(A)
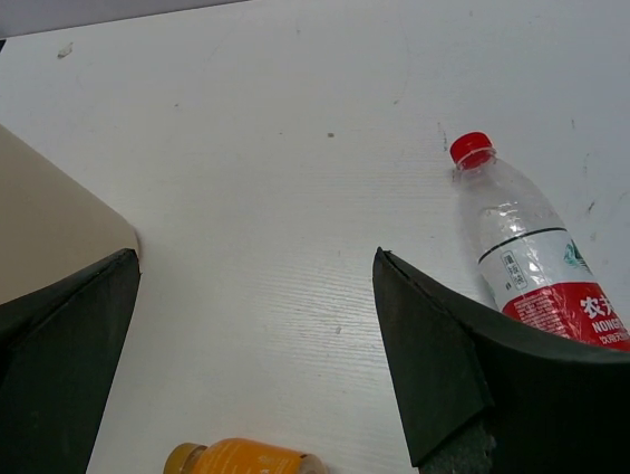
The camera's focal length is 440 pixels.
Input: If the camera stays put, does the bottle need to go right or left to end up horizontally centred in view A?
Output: Left
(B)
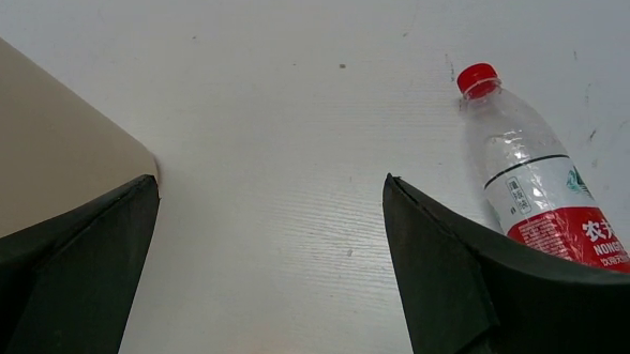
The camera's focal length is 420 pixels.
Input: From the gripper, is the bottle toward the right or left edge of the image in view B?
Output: Right
